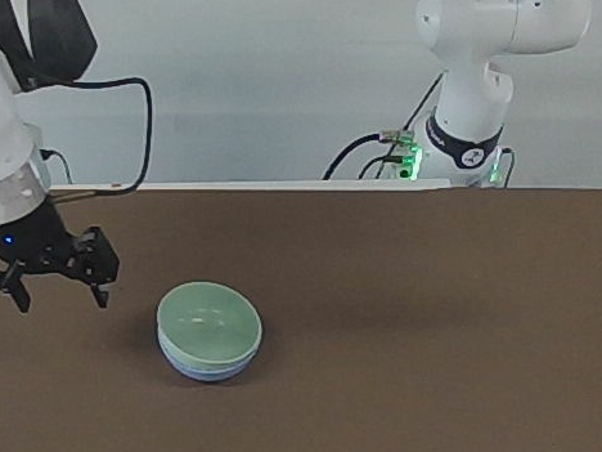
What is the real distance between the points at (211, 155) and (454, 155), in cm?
82.5
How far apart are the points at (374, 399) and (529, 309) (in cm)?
27.7
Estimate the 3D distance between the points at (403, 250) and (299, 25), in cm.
77.8
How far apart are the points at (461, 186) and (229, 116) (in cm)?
73.3
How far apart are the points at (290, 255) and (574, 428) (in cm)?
45.3
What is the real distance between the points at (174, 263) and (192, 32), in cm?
79.0
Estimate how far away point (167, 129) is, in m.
1.940
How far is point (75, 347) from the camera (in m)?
1.069
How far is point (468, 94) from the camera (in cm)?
122.3
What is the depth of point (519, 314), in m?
1.109
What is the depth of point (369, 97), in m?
1.879
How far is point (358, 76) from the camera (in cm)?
183.4
